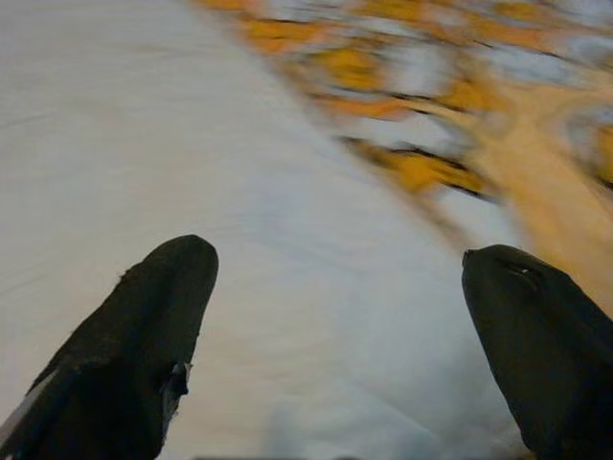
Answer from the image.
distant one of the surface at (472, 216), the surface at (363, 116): The surface at (363, 116)
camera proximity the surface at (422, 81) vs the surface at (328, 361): The surface at (328, 361)
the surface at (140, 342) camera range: 6 cm
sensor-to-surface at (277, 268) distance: 31 cm
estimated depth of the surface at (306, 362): 27 cm
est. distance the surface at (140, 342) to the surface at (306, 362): 22 cm
